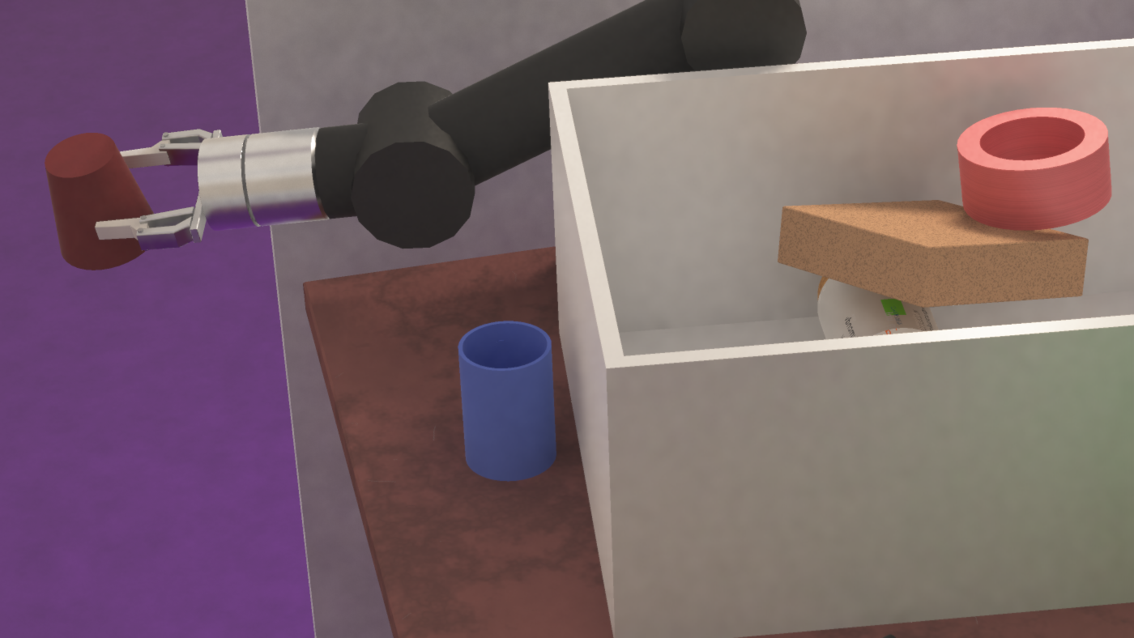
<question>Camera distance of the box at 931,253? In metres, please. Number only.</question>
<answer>1.8</answer>
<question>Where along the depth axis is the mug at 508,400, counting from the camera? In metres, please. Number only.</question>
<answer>1.9</answer>
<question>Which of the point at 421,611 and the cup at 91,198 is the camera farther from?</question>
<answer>cup at 91,198</answer>
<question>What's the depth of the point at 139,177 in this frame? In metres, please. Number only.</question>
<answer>4.3</answer>
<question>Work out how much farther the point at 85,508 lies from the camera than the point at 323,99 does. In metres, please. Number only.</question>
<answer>1.2</answer>
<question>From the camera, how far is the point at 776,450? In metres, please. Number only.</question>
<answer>1.7</answer>
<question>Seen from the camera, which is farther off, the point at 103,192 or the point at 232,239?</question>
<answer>point at 232,239</answer>
